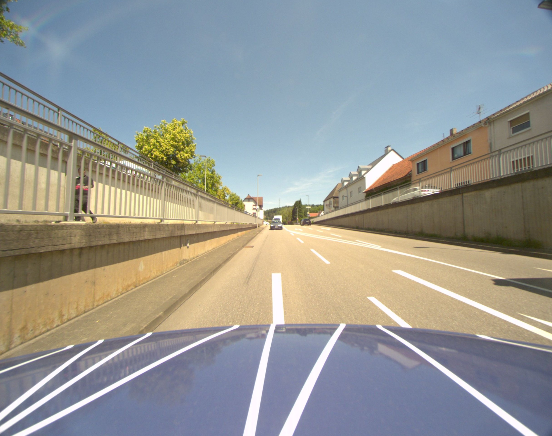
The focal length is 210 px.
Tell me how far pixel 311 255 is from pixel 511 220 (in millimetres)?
8299

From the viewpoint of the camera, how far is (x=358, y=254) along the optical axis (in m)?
9.07

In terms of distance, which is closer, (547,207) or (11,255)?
(11,255)

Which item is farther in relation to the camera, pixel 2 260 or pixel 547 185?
pixel 547 185

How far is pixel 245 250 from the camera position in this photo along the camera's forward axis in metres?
11.0

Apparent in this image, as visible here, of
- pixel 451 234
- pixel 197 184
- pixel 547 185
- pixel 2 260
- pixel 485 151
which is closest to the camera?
pixel 2 260

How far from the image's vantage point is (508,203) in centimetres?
872

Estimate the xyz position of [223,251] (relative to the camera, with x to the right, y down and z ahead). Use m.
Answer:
(-2.55, 1.59, 9.83)

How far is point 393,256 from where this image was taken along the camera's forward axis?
8348 mm

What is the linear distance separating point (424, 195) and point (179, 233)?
16890mm

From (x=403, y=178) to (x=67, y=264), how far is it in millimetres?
30716

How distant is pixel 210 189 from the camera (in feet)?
100

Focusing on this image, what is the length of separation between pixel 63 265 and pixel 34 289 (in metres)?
0.40

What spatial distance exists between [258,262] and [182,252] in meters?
2.76

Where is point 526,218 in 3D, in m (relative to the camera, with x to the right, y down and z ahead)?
(9.70, 0.02, 8.10)

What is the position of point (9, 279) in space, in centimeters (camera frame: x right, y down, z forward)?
(-287, 66, 216)

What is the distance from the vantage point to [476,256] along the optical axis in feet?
26.2

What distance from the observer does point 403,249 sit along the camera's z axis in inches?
390

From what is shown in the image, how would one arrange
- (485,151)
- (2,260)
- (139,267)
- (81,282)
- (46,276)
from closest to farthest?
(2,260) < (46,276) < (81,282) < (139,267) < (485,151)

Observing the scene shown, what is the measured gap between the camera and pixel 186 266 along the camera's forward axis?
6.58 metres

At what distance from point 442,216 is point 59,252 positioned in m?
15.7

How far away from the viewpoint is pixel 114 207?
12.3 feet
